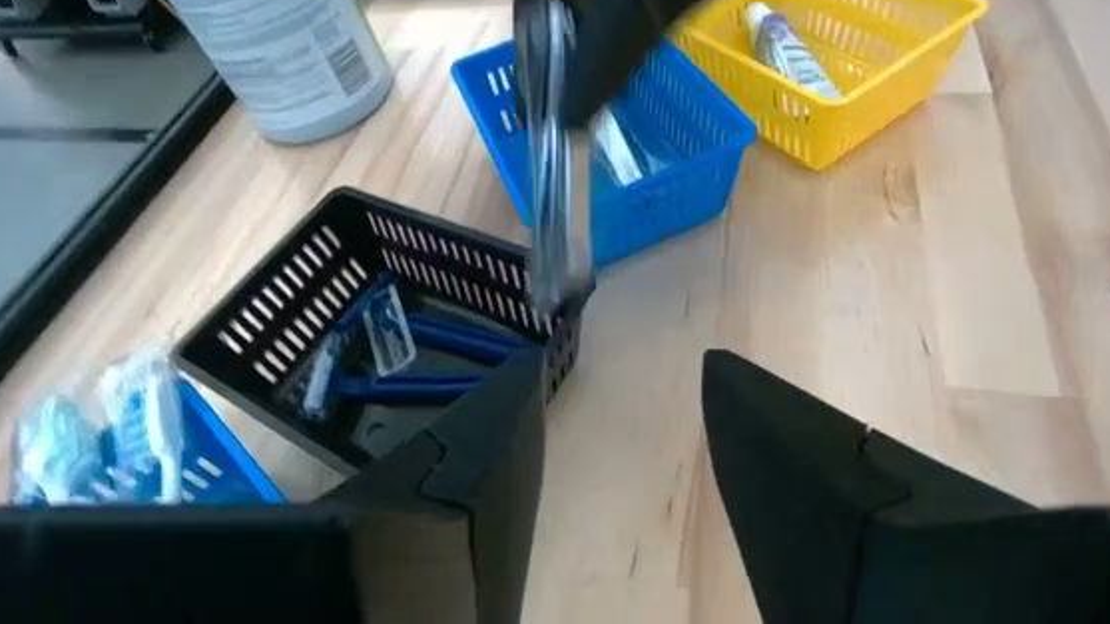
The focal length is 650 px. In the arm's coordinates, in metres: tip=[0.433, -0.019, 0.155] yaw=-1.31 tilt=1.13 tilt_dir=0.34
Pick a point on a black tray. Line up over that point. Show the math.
Black tray: pixel (357, 337)
Spot straight below the gripper: below the image
Offset right in the image ~ -0.138 m
Offset up in the image ~ 0.135 m
Image right, in the arm's axes = (cos(yaw), sin(yaw)) = (cos(-1.31), sin(-1.31)) = (0.258, -0.966)
Image up, in the arm's axes = (-sin(yaw), cos(yaw)) = (0.966, 0.258)
Move = offset right * image right + offset up * image up = -0.138 * (0.258, -0.966) + 0.135 * (0.966, 0.258) = (0.095, 0.168) m
Goal = tip + move = (0.433, -0.019) + (0.095, 0.168) = (0.528, 0.149) m
Length of the move = sqrt(0.095**2 + 0.168**2) = 0.193 m
Lined up to begin with (within 0.02 m)? 0.193 >= 0.02, so no
